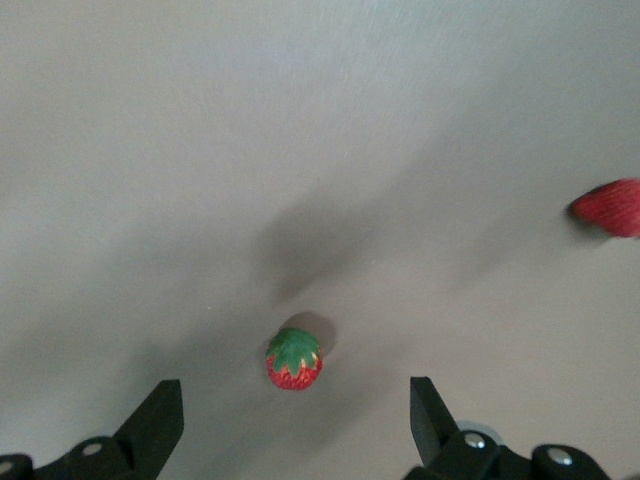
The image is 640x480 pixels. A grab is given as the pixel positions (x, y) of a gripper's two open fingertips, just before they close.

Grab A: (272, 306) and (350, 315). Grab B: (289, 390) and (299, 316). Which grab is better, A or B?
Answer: B

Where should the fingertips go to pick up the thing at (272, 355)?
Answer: [[247, 351], [341, 354]]

